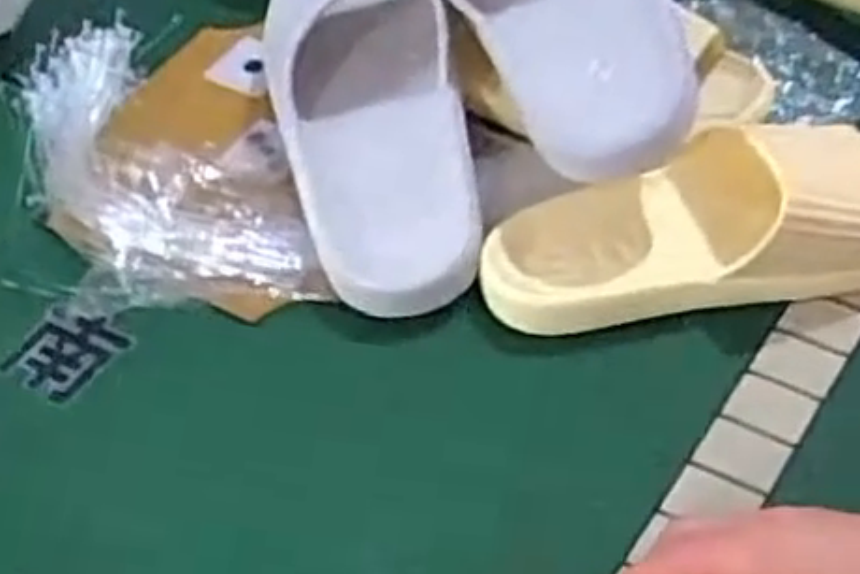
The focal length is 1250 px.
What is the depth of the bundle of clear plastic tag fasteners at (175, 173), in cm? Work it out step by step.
Endpoints: (39, 49), (328, 297)
True size ≈ 21.5 cm
Size in pixels = √((328 - 39)² + (297 - 49)²) = 381 px
Depth = focal length · true size / size in pixels = 1250 · 21.5 / 381 = 70.5 cm
